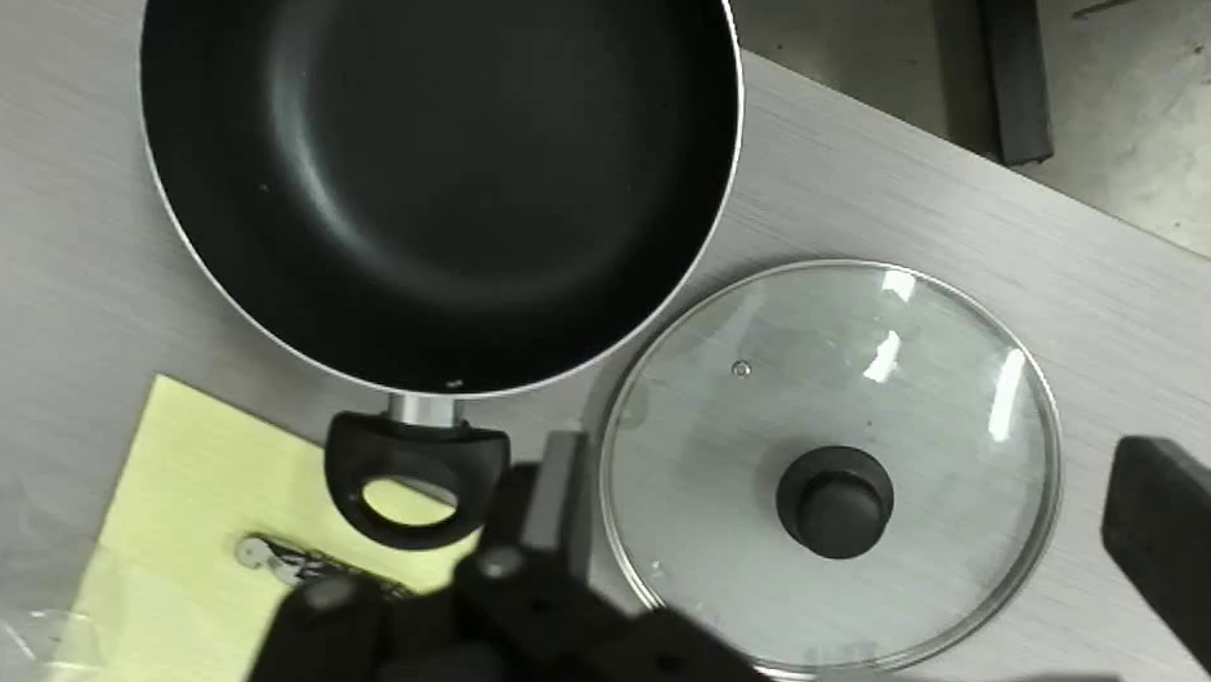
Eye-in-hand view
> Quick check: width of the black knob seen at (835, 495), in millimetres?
I'd put it at 57 millimetres.
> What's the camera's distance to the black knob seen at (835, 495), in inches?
The black knob seen at (835, 495) sits about 18.1 inches away.
